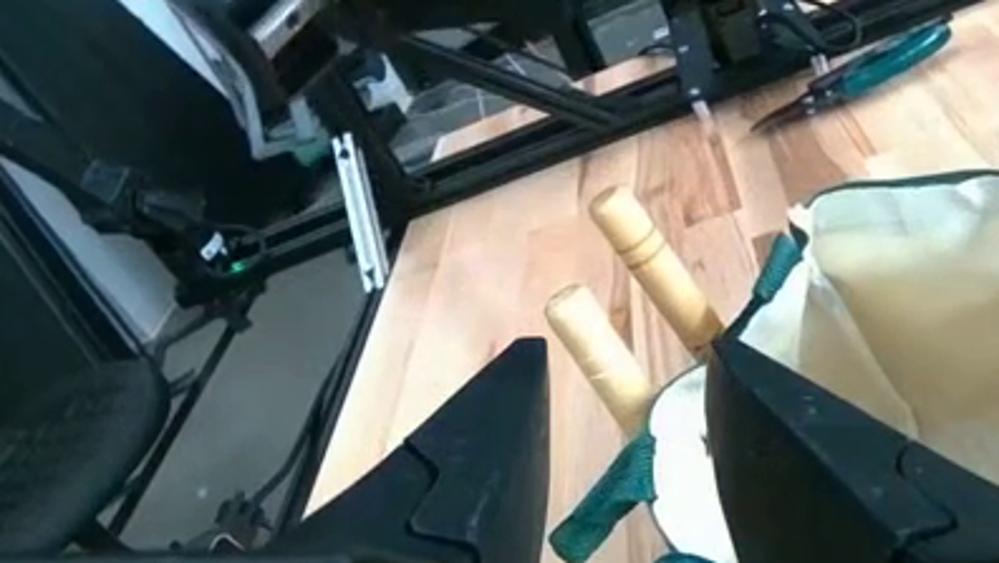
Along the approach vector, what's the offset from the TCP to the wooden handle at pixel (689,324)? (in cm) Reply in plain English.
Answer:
Depth-wise, along the approach, the wooden handle at pixel (689,324) lies in front of the fingers by 17.3 cm.
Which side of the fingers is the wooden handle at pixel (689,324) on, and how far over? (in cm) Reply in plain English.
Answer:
The horizontal offset in the image from the tool tip to the wooden handle at pixel (689,324) is 3.6 cm right.
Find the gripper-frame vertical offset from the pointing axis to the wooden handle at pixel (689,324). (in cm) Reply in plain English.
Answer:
In the tool frame, the vertical correction needed to align with the wooden handle at pixel (689,324) is 8.3 cm down.
